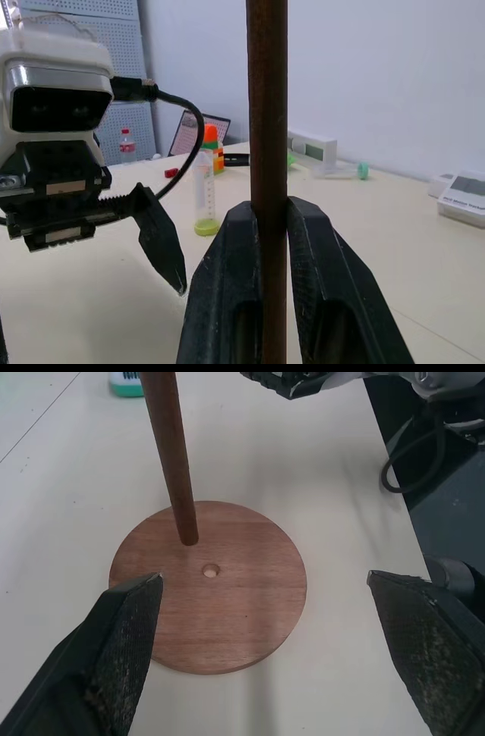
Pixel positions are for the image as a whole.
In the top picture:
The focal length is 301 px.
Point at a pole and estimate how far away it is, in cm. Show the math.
Position in the image: (266, 113)
Edge pixels: (251, 182), (287, 182)
Size in the image = 287 - 251 = 36 px
Real size ≈ 1.1 cm
Depth = focal length · real size / size in the image = 301 · 1.1 / 36 = 9.2 cm
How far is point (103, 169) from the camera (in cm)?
18.7
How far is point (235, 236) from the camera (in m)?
0.072
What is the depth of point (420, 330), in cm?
26.5
